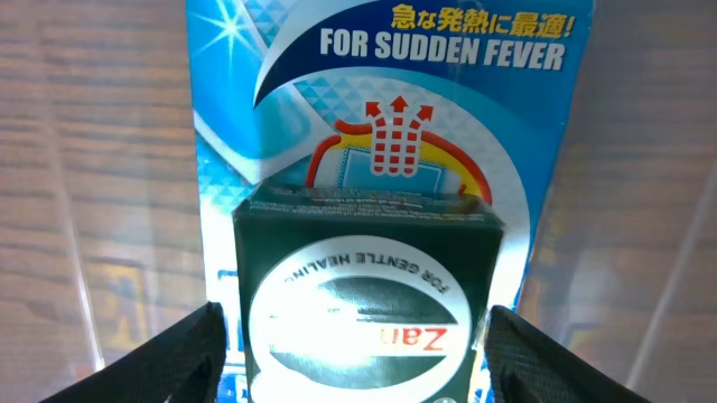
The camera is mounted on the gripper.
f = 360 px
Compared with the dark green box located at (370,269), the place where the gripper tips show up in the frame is lower.
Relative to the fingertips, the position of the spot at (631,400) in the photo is lower.
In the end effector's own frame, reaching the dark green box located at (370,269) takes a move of 0.4 centimeters right, 2.2 centimeters up and 0.2 centimeters back.
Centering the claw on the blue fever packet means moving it 1.0 centimeters right and 5.4 centimeters up.
